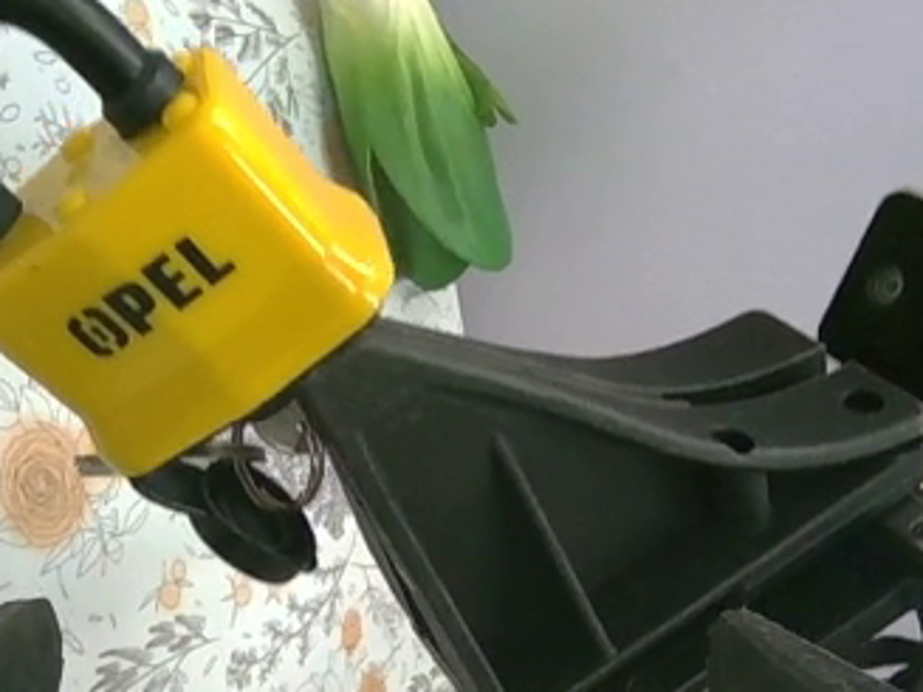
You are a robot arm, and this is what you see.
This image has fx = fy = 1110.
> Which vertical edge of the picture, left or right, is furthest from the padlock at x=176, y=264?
right
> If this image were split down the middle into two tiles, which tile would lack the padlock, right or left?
right
